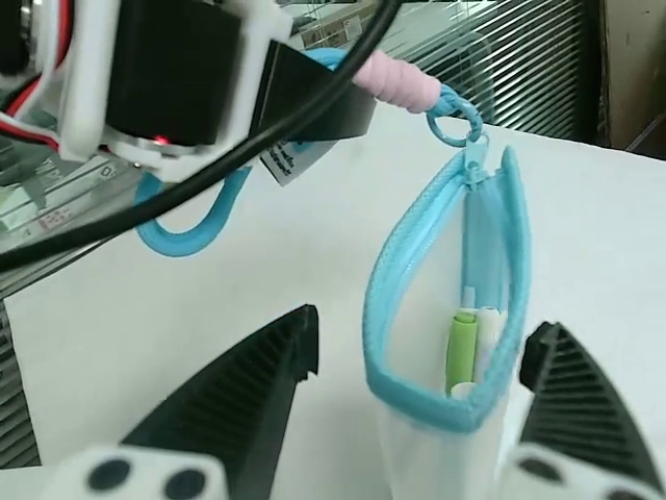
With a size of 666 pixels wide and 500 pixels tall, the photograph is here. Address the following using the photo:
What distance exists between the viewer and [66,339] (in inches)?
19.23

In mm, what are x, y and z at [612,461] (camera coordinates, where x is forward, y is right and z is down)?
(74, 43, 33)

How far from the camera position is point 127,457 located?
0.073 metres

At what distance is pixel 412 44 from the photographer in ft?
3.163

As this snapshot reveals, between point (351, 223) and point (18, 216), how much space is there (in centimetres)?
52.0

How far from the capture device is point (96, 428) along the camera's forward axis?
1.279 ft

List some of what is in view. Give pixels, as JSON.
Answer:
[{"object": "green pen", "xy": [459, 356]}, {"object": "clear pouch", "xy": [437, 302]}]

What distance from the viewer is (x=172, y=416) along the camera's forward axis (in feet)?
0.284

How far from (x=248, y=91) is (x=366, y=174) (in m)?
0.462

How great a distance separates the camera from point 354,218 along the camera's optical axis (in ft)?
1.709

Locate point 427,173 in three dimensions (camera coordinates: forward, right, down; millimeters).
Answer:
(551, 100, -90)

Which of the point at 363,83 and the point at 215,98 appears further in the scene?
the point at 363,83

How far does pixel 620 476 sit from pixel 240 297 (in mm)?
422

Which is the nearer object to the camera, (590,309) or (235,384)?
(235,384)

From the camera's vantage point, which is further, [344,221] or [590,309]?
[344,221]

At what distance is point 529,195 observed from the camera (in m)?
0.477

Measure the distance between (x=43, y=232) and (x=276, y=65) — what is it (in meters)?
0.732

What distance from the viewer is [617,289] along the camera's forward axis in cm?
36.7
